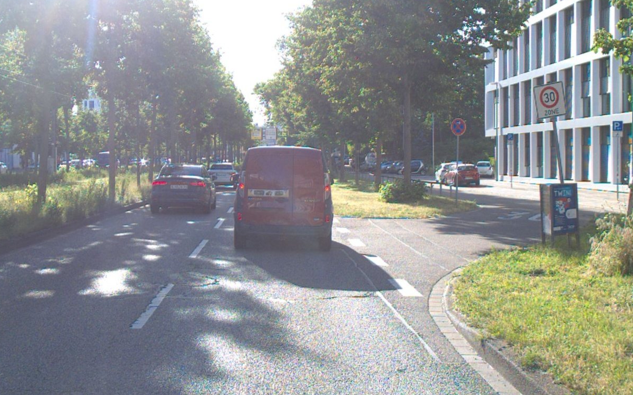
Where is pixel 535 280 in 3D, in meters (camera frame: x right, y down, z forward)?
(2.67, 0.96, 10.56)

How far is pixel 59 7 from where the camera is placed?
21.2 m

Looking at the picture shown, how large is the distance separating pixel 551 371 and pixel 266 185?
8.65m

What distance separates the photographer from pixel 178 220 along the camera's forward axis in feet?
69.7

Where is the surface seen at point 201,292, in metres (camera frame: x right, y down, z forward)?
(-1.34, 1.06, 9.97)

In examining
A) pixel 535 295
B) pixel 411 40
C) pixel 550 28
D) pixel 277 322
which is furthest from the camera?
pixel 550 28

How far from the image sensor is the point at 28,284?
405 inches

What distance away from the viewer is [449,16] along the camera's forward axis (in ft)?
99.8

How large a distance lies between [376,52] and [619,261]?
19531 millimetres

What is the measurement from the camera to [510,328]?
7.38 m

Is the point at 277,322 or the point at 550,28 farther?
the point at 550,28

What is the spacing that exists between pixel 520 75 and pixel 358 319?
53.3 metres

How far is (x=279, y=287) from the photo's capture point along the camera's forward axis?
412 inches

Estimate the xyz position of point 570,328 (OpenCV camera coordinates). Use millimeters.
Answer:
(2146, 1056, 7347)

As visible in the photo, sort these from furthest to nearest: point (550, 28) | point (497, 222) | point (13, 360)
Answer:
point (550, 28) > point (497, 222) > point (13, 360)

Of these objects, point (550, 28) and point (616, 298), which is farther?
point (550, 28)

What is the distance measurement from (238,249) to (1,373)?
28.3 feet

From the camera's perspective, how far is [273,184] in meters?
14.1

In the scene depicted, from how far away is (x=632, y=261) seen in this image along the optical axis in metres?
11.3

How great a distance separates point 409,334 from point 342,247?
772cm

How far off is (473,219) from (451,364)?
16.9 metres

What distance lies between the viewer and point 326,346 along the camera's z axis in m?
7.18

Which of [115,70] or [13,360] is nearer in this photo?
[13,360]
